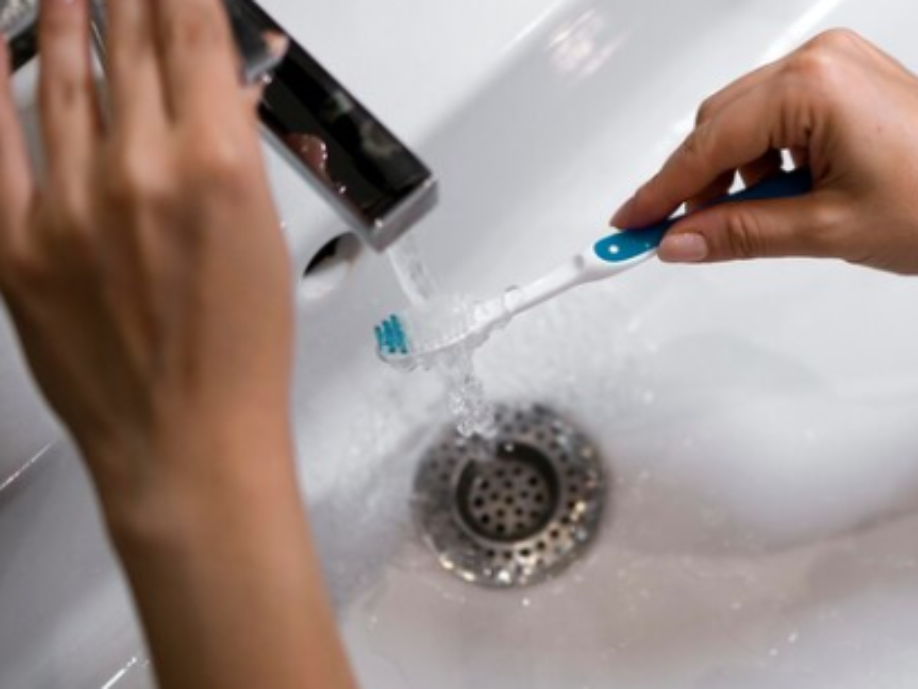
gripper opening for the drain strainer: 0.070 m
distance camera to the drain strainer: 0.860 m
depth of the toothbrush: 0.789 m
